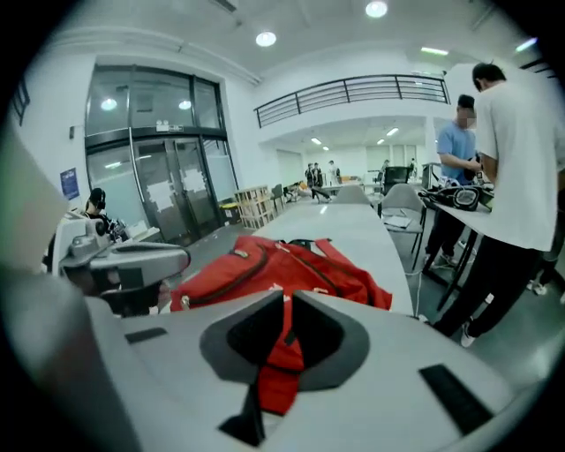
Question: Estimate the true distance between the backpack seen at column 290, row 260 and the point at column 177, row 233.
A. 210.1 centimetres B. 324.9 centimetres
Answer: B

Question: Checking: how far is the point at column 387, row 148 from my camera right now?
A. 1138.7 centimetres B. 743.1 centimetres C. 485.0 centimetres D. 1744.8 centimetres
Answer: C

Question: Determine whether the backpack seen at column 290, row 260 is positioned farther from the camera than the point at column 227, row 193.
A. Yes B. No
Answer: B

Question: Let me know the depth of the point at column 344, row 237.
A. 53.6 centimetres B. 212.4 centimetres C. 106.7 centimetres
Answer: A

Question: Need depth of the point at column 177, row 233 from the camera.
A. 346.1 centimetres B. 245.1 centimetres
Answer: B

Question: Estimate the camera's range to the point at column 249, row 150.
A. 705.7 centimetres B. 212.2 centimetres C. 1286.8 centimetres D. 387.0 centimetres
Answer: D

